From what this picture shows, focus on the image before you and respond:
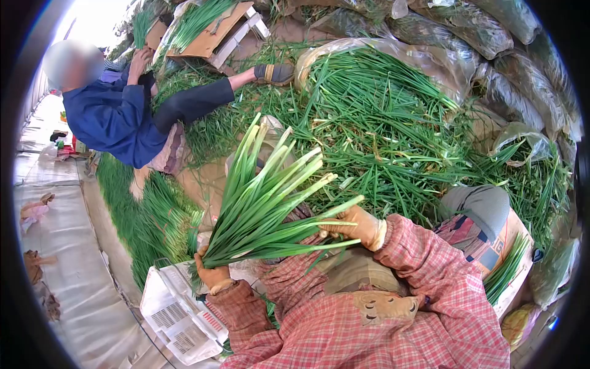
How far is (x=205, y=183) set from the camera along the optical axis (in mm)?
857

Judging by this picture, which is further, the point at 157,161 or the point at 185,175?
the point at 185,175

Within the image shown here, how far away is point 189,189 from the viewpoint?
0.904 m

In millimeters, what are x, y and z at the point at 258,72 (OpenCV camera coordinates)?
(-188, -495, 706)

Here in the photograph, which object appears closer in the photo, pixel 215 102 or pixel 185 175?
pixel 215 102

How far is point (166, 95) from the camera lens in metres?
0.704

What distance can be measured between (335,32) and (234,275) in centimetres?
132.4

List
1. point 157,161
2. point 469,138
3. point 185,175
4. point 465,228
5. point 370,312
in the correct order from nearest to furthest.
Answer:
point 370,312 < point 465,228 < point 469,138 < point 157,161 < point 185,175

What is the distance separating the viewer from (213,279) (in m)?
0.327

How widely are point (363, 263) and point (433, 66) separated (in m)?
0.904

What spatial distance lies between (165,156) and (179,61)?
1.838 feet

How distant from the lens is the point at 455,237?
28.6cm

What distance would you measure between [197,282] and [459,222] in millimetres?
650

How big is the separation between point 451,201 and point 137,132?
1138 mm

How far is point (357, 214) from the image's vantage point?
293 mm

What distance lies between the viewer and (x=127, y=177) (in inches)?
40.61

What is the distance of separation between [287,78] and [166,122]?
548 millimetres

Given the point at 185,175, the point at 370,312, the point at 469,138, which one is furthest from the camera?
the point at 185,175

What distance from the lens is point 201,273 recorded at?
1.111 ft

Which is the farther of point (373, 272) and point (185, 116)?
point (185, 116)

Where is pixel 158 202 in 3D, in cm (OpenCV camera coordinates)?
(-71.4, 8.6, 74.0)

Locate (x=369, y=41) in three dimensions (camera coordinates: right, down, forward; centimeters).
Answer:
(28.6, -61.1, 59.4)

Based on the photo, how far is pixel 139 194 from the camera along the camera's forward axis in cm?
101.5
